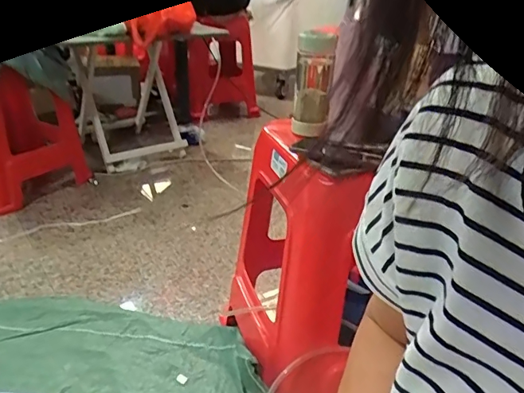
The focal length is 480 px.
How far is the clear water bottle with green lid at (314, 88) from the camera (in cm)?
81.3
